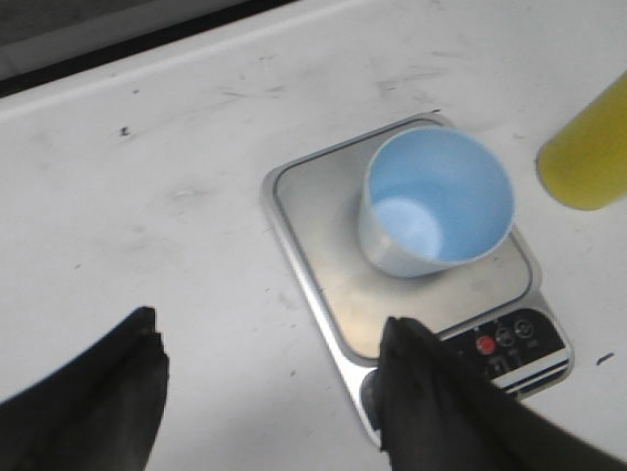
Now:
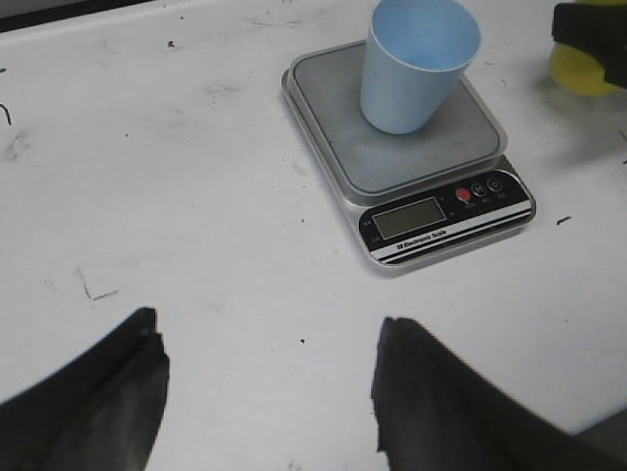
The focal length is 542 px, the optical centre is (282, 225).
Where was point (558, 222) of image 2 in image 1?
[599, 361]
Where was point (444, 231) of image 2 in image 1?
hidden
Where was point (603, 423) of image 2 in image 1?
out of view
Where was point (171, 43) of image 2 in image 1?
[124, 131]
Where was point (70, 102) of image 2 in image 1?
[4, 225]
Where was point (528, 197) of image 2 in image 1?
[565, 345]
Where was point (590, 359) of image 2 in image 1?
out of view
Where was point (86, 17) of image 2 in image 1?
[19, 97]
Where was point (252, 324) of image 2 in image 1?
out of view
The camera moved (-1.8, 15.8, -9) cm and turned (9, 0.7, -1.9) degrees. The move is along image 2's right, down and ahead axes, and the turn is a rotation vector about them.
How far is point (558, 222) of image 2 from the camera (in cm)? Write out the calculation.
Same point in image 1: (599, 361)
Lens distortion: small
Without the rotation = (599, 361) rotated by (-9, -0.7, 1.9) degrees = (601, 466)
Disparity in y = 466 - 222 = 244 px
Pixels from centre = 466 - 225 = 241 px
Depth = (focal length × move down - pixels from centre × move ahead) / disparity = (542 × 15.8 - 241 × (-9)) / 244 = (8563.6 - (-2169)) / 244 = 10732.6 / 244 = 44.0 cm
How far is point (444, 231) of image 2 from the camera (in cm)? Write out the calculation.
Same point in image 1: hidden, so can't triangulate
Depth by eye ≈ 40.9 cm
